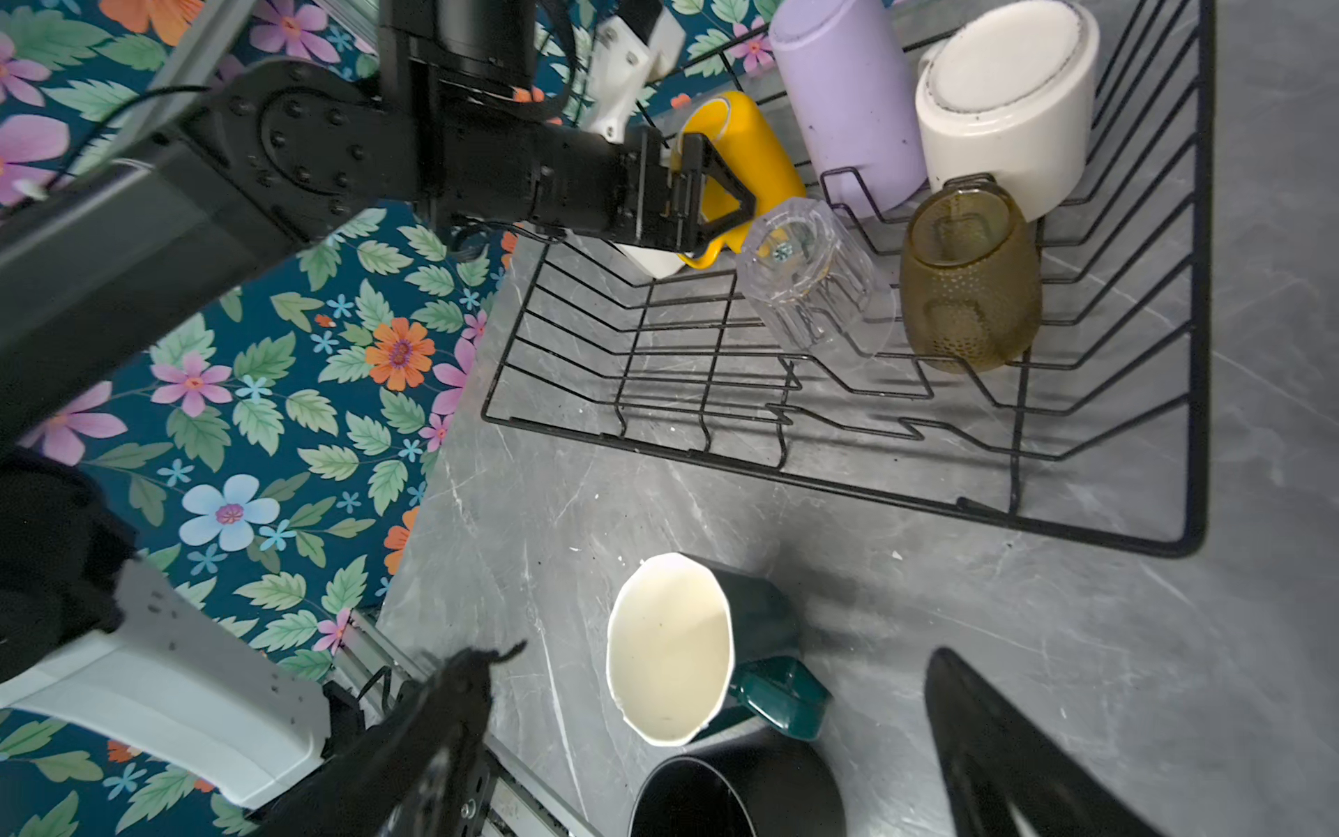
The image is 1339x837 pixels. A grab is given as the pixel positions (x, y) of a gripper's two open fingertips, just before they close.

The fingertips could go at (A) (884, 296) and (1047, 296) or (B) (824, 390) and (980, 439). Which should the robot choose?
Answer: A

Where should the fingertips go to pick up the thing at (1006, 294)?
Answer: [[883, 319], [1072, 246]]

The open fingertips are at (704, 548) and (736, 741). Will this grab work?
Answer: Yes

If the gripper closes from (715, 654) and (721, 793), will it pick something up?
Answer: No

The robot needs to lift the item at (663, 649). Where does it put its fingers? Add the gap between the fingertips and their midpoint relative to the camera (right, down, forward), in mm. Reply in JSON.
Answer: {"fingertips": [[716, 550], [724, 748]], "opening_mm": 90, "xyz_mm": [10, 120, 253]}

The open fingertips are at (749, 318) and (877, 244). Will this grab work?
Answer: Yes

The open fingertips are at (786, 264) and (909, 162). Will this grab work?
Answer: No

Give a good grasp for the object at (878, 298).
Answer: [[752, 330], [869, 231]]

